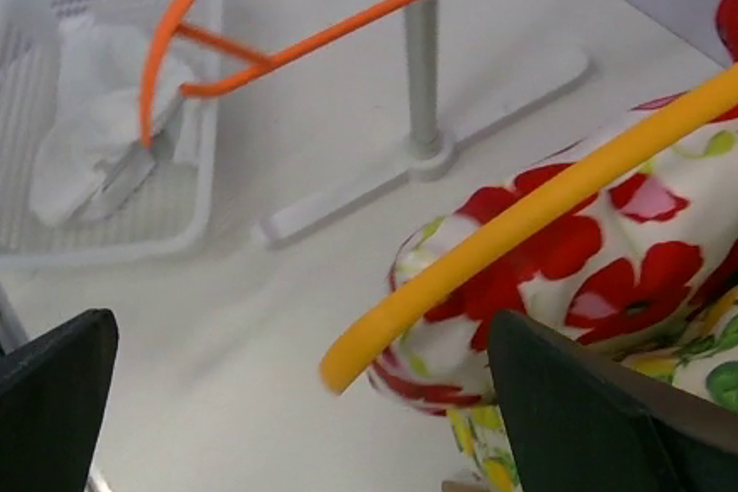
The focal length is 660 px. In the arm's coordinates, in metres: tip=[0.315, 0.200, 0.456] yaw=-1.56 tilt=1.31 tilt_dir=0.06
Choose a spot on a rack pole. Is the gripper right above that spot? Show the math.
Rack pole: pixel (422, 59)
Where the gripper would land: (408, 478)
Error right in the picture ≈ 0.041 m
Error up in the picture ≈ 0.275 m
Picture right, in the arm's axes = (cos(yaw), sin(yaw)) = (cos(-1.56), sin(-1.56)) = (0.011, -1.000)
Picture up, in the arm's axes = (-sin(yaw), cos(yaw)) = (1.000, 0.011)
Move = error right · picture right + error up · picture up = 0.041 · (0.011, -1.000) + 0.275 · (1.000, 0.011) = (0.275, -0.038) m
Target = tip + move = (0.315, 0.200) + (0.275, -0.038) = (0.590, 0.162) m
Length of the move = √(0.275² + (-0.038)²) = 0.278 m
Lined up (within 0.02 m)? 0.278 ≥ 0.02, so no
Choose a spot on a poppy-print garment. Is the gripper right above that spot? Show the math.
Poppy-print garment: pixel (607, 287)
Where the gripper would land: (408, 478)
Error right in the picture ≈ 0.096 m
Error up in the picture ≈ 0.041 m
Picture right, in the arm's axes = (cos(yaw), sin(yaw)) = (cos(-1.56), sin(-1.56)) = (0.011, -1.000)
Picture up, in the arm's axes = (-sin(yaw), cos(yaw)) = (1.000, 0.011)
Move = error right · picture right + error up · picture up = 0.096 · (0.011, -1.000) + 0.041 · (1.000, 0.011) = (0.042, -0.096) m
Target = tip + move = (0.315, 0.200) + (0.042, -0.096) = (0.357, 0.104) m
Length of the move = √(0.042² + (-0.096)²) = 0.105 m
Lined up (within 0.02 m)? 0.105 ≥ 0.02, so no
